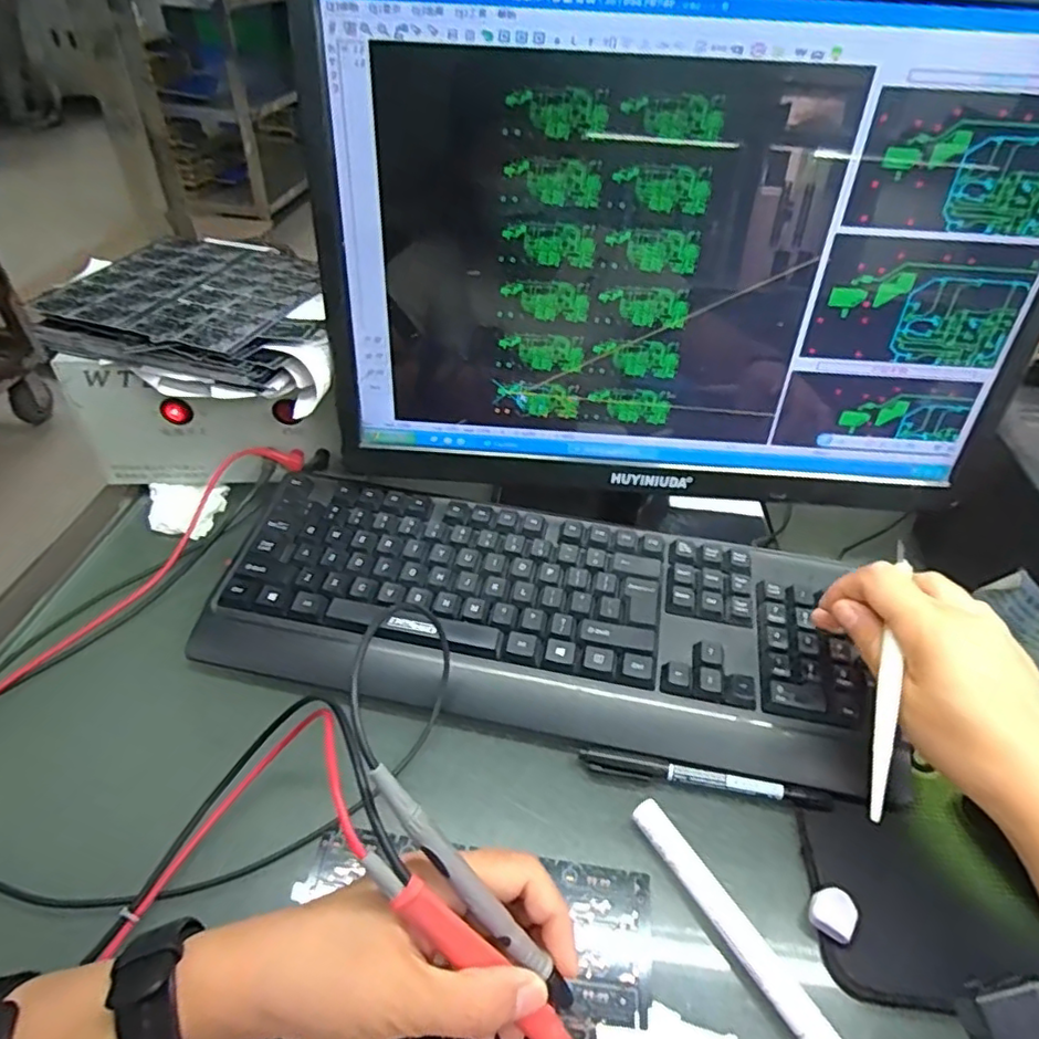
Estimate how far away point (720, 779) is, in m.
0.371
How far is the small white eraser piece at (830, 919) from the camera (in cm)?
32.7
